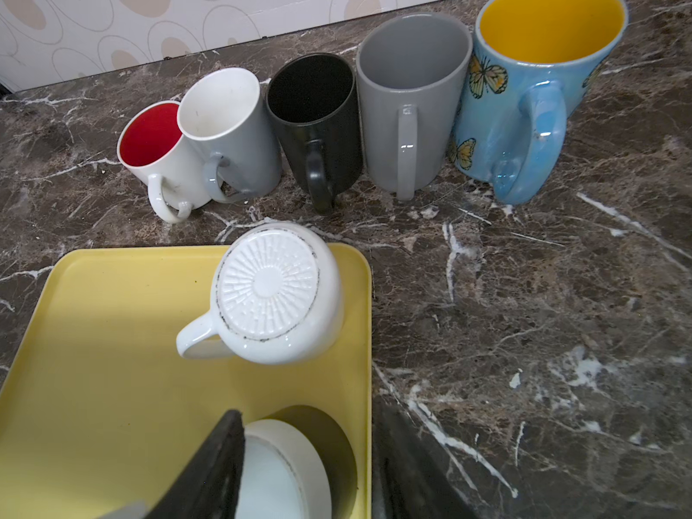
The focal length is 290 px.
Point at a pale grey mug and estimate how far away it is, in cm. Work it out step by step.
Position in the image: (413, 55)
Endpoints: (358, 91), (454, 114)
Apparent size = sqrt((454 - 358)^2 + (114 - 91)^2) = 99 px
Physical size ≈ 7.5 cm
Depth = focal length * physical size / apparent size = 290 * 7.5 / 99 = 22.0 cm
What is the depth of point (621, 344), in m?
0.21
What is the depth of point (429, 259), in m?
0.27
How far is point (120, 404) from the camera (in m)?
0.28
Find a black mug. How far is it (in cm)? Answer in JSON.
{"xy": [312, 91], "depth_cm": 28.3}
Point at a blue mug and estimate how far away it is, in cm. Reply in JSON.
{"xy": [543, 44], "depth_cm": 22.5}
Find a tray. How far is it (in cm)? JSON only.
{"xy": [104, 413], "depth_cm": 27.9}
